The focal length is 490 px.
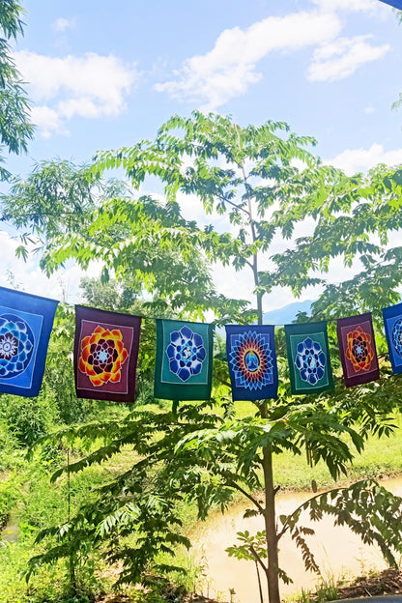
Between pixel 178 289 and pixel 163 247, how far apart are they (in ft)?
1.25

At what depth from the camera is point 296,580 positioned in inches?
223

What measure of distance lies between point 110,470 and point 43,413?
1890 mm

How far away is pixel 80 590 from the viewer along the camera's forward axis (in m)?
4.78

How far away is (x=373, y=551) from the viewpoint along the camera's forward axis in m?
6.12

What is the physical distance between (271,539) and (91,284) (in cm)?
1417

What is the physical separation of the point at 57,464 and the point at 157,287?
6.20 metres

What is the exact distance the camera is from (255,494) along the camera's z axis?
339 inches

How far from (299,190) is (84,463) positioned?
3.14 meters

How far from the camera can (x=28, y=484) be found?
8.30 meters

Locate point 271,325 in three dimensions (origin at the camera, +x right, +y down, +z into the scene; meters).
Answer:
(0.58, 0.20, 4.05)

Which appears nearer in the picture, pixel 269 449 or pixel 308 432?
pixel 308 432

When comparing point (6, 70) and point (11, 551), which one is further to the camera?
point (6, 70)

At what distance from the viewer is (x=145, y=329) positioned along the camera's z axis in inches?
162

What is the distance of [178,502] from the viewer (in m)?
7.69

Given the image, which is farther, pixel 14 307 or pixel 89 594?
pixel 89 594

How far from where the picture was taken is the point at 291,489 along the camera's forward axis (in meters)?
8.50

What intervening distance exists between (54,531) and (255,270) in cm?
279

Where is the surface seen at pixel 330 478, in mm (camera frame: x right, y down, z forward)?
(2317, 3162, 8703)

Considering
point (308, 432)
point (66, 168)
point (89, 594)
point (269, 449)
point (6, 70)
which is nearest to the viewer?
point (308, 432)

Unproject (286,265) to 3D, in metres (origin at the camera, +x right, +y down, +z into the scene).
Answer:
(0.80, -0.34, 4.58)

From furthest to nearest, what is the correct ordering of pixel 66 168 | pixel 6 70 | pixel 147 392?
pixel 147 392
pixel 66 168
pixel 6 70

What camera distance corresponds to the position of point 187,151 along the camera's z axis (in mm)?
4684
